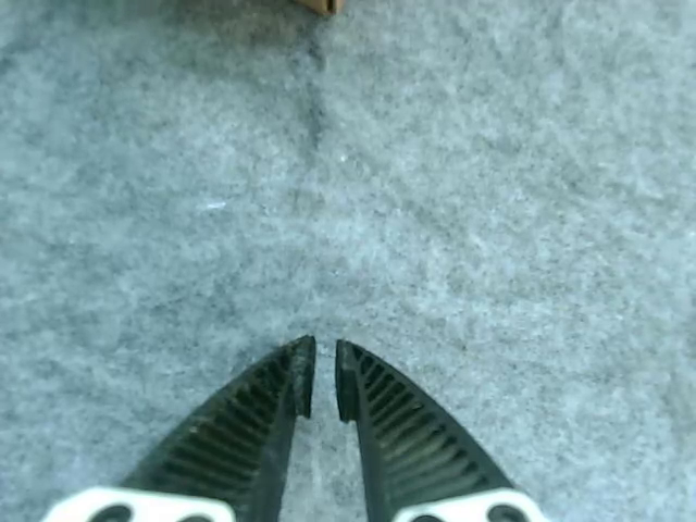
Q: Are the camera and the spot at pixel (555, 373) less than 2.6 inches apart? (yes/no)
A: No.
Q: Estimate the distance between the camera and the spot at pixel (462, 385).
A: Approx. 5.3 inches.
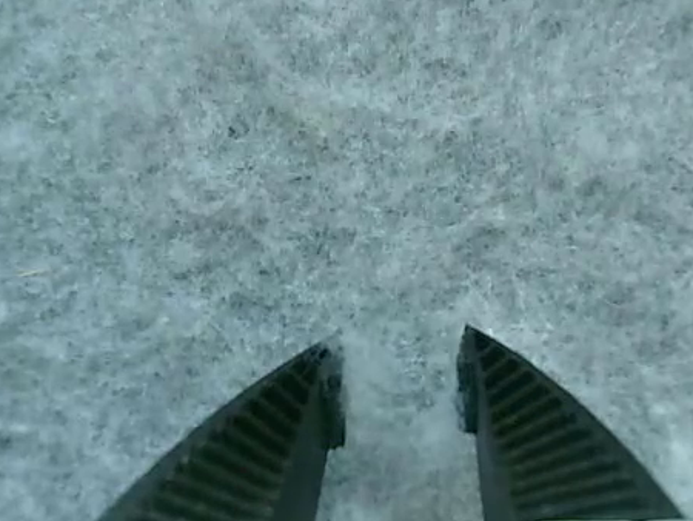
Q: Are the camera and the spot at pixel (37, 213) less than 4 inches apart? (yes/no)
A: No.
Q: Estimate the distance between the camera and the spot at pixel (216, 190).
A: Approx. 5.3 inches.
